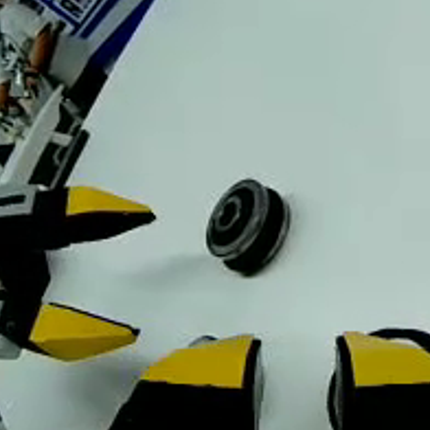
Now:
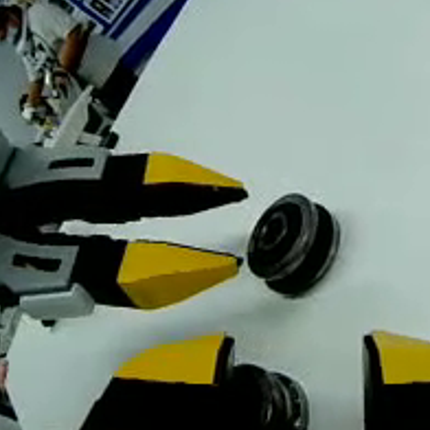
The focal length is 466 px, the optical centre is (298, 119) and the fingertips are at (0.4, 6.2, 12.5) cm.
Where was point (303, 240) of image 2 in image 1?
[254, 222]
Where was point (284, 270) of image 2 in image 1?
[237, 250]
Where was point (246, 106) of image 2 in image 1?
[208, 102]
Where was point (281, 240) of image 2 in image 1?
[236, 222]
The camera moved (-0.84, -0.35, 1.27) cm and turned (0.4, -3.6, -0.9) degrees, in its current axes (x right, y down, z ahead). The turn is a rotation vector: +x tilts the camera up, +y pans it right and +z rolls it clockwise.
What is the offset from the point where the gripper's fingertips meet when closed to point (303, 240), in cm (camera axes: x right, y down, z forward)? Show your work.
Same point in image 1: (254, 222)
Lens distortion: small
Without the rotation = (254, 222) rotated by (-0.4, 3.6, 0.9) degrees = (282, 225)
Parallax in x = 282 - 303 = -21 px
Pixels from centre = 282 - 298 = -16 px
Depth = (focal length * move right - pixels from centre * move ahead) / parallax = (466 * (-0.84) - (-16) * 1.27) / (-21) = (-391.44 - (-20.32)) / (-21) = -371.12 / (-21) = 17.7 cm
Right of the camera = (x - centre x) * depth / focal length = (303 - 298) * 17.7 / 466 = 0.2 cm
Down from the camera = (y - centre y) * depth / focal length = (240 - 119) * 17.7 / 466 = 4.6 cm
From the fingertips = (right, down, depth) - fingertips = (0.2, 4.6, 17.7) - (0.4, 6.2, 12.5) = (-0.2, -1.6, 5.2) cm
Between the fingers? no
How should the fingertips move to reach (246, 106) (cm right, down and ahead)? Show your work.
Same point in image 1: (208, 102)
Lens distortion: small
Without the rotation = (208, 102) rotated by (-0.4, 3.6, 0.9) degrees = (238, 104)
Parallax in x = 238 - 246 = -8 px, too small to triangulate
Depth by eye ≈ 36.8 cm
Right of the camera = (x - centre x) * depth / focal length = (246 - 298) * 36.8 / 466 = -4.1 cm
Down from the camera = (y - centre y) * depth / focal length = (106 - 119) * 36.8 / 466 = -1.0 cm
From the fingertips = (right, down, depth) - fingertips = (-4.1, -1.0, 36.8) - (0.4, 6.2, 12.5) = (-4.5, -7.2, 24.3) cm
Between the fingers? no
